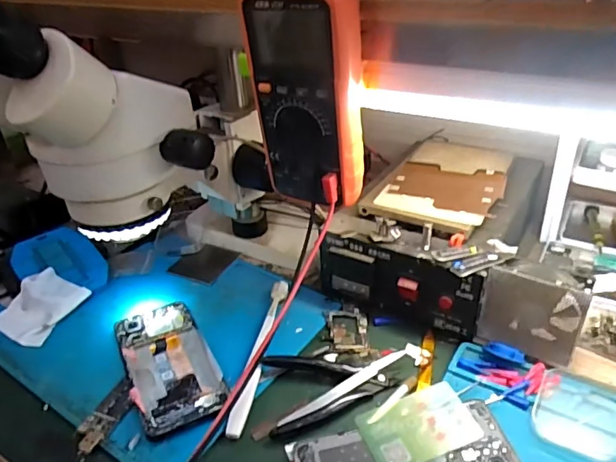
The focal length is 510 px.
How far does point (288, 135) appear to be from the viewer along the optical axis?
42.7 cm

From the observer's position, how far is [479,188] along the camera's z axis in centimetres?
51.1

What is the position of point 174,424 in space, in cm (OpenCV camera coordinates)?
(-10.6, 15.4, 40.5)

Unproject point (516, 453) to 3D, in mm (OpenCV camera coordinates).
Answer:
(153, 163, 373)

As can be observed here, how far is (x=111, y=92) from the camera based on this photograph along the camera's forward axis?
1.184ft

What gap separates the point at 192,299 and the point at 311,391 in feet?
0.586

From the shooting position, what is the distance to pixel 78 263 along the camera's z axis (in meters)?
0.575

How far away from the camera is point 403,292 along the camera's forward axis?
0.477 metres

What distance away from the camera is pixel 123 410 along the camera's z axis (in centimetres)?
42.9

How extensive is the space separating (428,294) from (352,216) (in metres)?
0.108

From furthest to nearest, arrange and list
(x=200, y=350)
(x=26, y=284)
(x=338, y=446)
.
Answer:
(x=26, y=284) > (x=200, y=350) > (x=338, y=446)

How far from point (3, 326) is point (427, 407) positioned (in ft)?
1.395

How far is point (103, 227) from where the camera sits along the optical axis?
0.428 meters

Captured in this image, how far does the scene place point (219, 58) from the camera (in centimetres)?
51.3

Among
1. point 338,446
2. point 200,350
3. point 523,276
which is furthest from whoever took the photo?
point 200,350

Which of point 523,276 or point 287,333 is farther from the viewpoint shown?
point 287,333

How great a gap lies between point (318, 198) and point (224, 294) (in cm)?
18.6

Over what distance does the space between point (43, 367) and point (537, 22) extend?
0.492 m

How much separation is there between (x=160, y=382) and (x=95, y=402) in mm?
54

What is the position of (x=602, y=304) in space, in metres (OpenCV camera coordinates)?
(0.287, 0.072, 0.497)

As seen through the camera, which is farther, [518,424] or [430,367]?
[430,367]

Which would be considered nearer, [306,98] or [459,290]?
[306,98]

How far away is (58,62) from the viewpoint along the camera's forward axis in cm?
33.5
